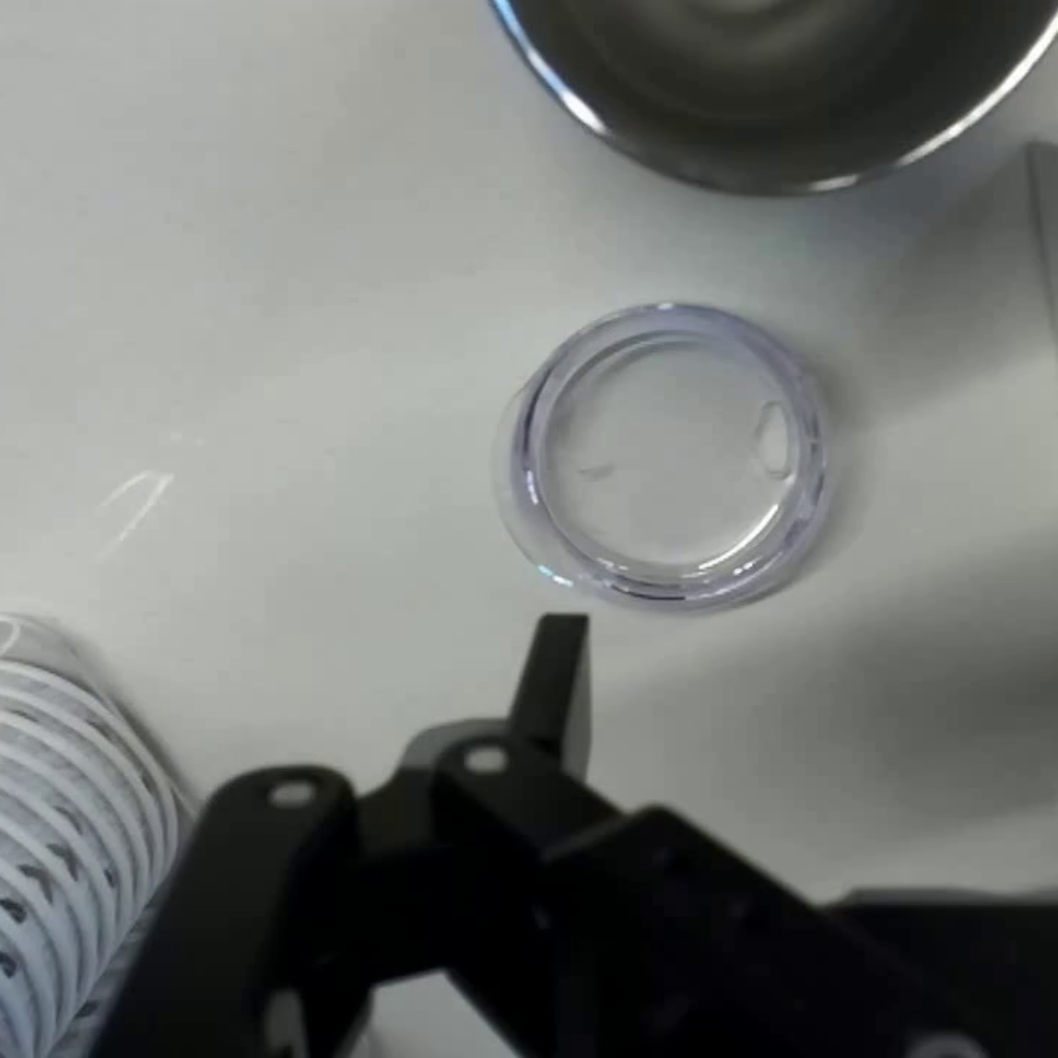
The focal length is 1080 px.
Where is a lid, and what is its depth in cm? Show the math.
Location: (660, 465)
Edge pixels: (500, 456), (825, 456)
Size in pixels = 825 - 500 = 325 px
Actual size ~ 8.0 cm
Distance from the camera = focal length * actual size / size in pixels = 1080 * 8.0 / 325 = 26.6 cm
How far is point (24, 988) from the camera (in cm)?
23.4
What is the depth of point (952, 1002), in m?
0.074
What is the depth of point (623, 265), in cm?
25.1
